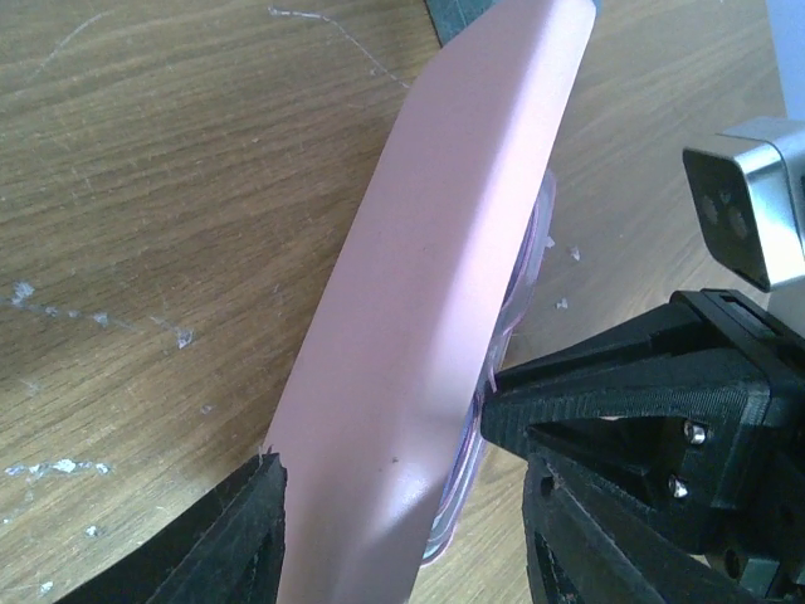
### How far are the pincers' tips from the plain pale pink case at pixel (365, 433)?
Approx. 1.3 cm

